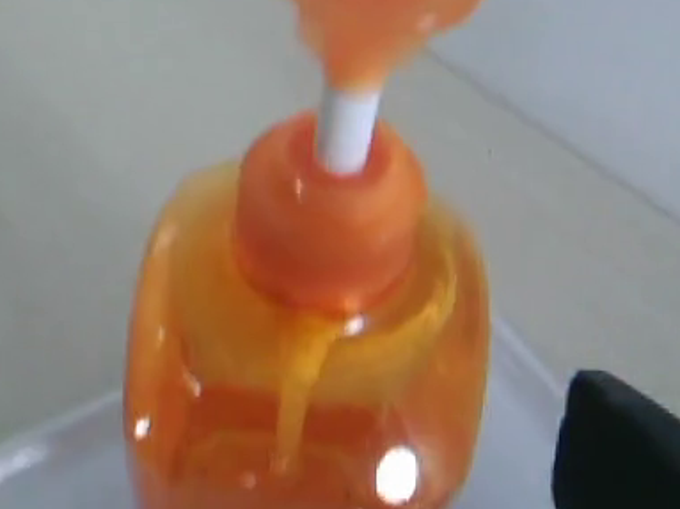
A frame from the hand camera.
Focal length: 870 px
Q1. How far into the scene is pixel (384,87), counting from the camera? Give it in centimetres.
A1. 52.7 centimetres

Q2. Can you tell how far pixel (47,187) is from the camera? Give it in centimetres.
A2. 45.3 centimetres

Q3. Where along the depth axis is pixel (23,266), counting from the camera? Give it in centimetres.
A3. 41.9 centimetres

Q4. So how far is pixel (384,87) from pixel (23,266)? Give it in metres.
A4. 0.236 metres

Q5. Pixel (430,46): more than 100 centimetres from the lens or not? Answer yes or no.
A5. no

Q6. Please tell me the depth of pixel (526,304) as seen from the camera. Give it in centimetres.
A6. 44.3 centimetres

